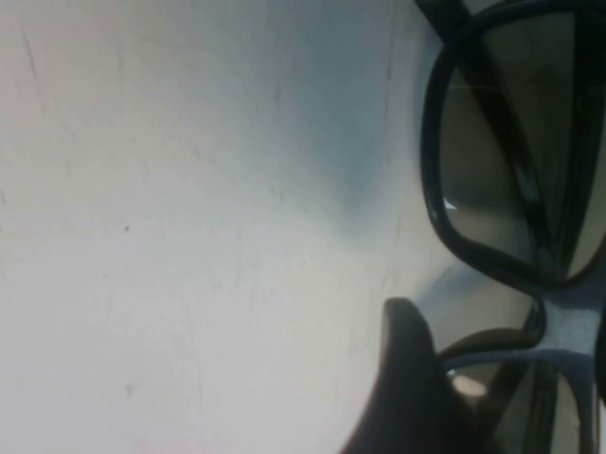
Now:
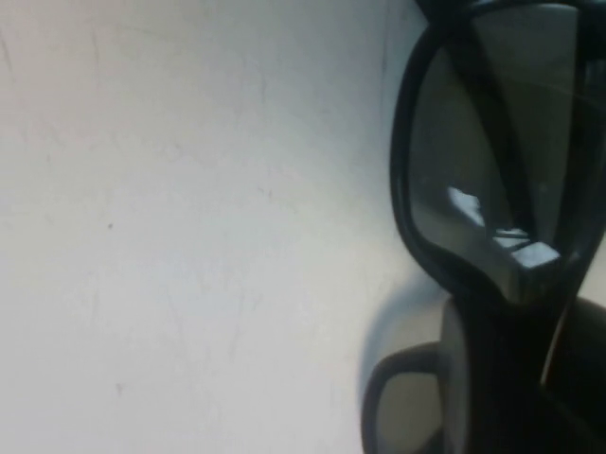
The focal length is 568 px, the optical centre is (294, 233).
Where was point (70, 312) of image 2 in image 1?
[82, 315]
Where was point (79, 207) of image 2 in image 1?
[95, 211]
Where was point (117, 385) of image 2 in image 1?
[127, 386]
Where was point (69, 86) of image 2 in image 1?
[90, 93]
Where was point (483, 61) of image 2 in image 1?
[478, 71]
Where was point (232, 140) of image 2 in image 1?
[246, 144]
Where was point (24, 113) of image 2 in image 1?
[43, 120]
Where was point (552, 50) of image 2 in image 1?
[540, 61]
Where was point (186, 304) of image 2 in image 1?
[197, 303]
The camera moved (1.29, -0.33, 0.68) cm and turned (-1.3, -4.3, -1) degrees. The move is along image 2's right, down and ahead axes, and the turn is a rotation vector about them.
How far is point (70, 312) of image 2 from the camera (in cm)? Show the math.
In image 1: (82, 315)
Lens distortion: small
Corrected for the turn = (82, 315) rotated by (1.3, 4.3, 1) degrees = (129, 297)
Parallax in x = 129 − 70 = 59 px
Pixels from centre = 129 − 294 = -165 px
Depth = (focal length × move right − pixels from centre × move ahead) ÷ parallax = (568 × 1.29 − (-165) × 0.68) ÷ 59 = (732.72 − (-112.2)) ÷ 59 = 844.92 ÷ 59 = 14.3 cm
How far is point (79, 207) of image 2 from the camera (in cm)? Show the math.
In image 1: (95, 211)
Lens distortion: small
Corrected for the turn = (95, 211) rotated by (1.3, 4.3, 1) degrees = (142, 196)
Parallax in x = 142 − 79 = 63 px
Pixels from centre = 142 − 294 = -152 px
Depth = (focal length × move right − pixels from centre × move ahead) ÷ parallax = (568 × 1.29 − (-152) × 0.68) ÷ 63 = (732.72 − (-103.36)) ÷ 63 = 836.08 ÷ 63 = 13.3 cm
